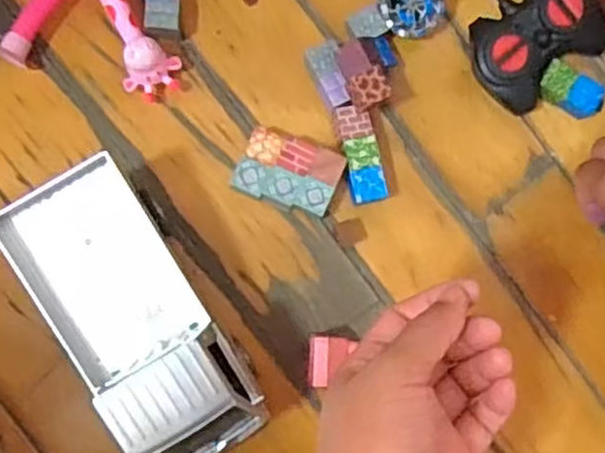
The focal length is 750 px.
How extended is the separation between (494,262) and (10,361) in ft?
1.03

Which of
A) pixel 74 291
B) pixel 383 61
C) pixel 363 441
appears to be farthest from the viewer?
pixel 383 61

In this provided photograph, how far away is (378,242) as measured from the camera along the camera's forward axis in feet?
1.61

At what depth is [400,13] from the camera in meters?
0.49

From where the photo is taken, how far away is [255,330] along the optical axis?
47.7cm

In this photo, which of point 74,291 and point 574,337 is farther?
point 574,337

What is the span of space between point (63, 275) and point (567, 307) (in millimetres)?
321

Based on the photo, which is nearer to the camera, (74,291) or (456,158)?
(74,291)

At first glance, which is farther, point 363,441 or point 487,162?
point 487,162

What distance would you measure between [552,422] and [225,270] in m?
0.24

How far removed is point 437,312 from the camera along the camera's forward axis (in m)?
0.31

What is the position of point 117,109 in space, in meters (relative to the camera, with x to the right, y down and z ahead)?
(-0.118, -0.074, 0.491)

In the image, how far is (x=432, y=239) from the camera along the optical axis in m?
0.49

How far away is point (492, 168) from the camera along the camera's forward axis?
504 millimetres

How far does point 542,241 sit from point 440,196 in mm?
75

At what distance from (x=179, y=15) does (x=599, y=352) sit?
355 mm

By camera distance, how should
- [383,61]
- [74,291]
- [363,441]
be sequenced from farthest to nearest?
1. [383,61]
2. [74,291]
3. [363,441]

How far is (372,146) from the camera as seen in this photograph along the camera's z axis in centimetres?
47.5

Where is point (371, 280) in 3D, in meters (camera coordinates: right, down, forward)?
(0.045, 0.035, 0.486)

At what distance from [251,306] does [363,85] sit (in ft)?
0.51

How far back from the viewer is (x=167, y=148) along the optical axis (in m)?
0.49

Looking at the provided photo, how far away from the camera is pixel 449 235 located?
0.49 meters

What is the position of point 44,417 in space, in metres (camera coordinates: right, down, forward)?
(-0.157, 0.117, 0.462)
